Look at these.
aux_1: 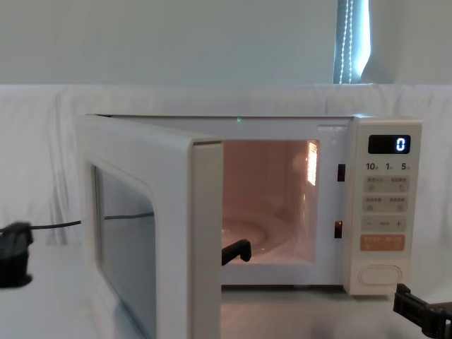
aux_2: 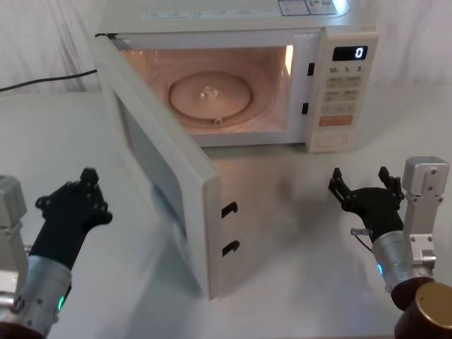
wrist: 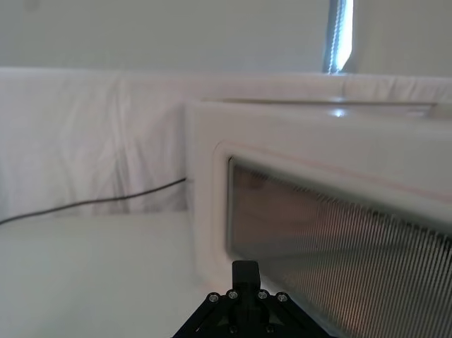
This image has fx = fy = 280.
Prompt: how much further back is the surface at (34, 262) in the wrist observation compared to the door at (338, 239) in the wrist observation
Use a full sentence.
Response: Depth-wise, the surface at (34, 262) in the wrist observation exceeds the door at (338, 239) in the wrist observation by 224 millimetres.

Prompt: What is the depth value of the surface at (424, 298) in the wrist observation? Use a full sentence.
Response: Seen from the camera, the surface at (424, 298) in the wrist observation lies at a depth of 178 millimetres.

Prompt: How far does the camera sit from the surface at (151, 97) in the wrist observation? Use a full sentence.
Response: From where the picture was taken, the surface at (151, 97) in the wrist observation is about 614 millimetres away.

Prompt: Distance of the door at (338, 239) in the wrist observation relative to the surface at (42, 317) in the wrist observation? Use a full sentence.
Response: The real-world distance between the surface at (42, 317) in the wrist observation and the door at (338, 239) in the wrist observation is approximately 358 millimetres.

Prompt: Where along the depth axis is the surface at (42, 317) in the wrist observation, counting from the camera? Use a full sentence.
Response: From the lens, the surface at (42, 317) in the wrist observation is about 339 millimetres away.

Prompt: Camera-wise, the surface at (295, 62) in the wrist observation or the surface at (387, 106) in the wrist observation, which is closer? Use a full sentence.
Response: Measured from the camera, the closer of the surface at (295, 62) in the wrist observation and the surface at (387, 106) in the wrist observation is the surface at (387, 106) in the wrist observation.

